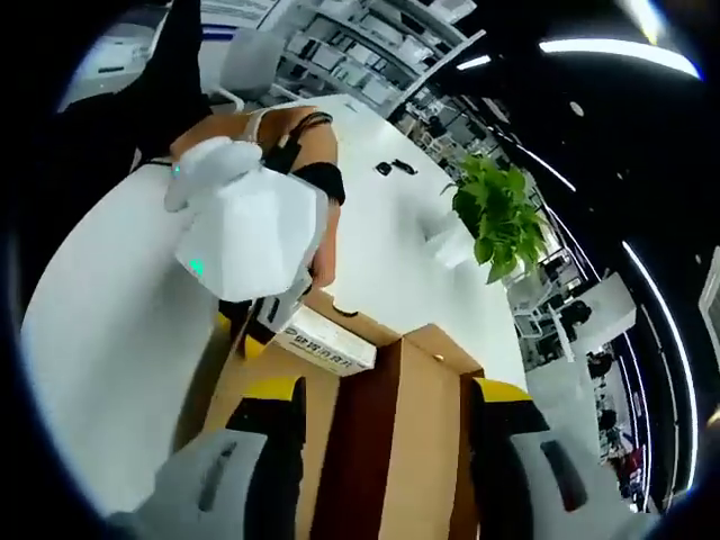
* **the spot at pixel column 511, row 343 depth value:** 74.5 cm.
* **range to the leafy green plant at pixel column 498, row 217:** 50.1 cm.
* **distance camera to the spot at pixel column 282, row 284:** 12.3 cm.
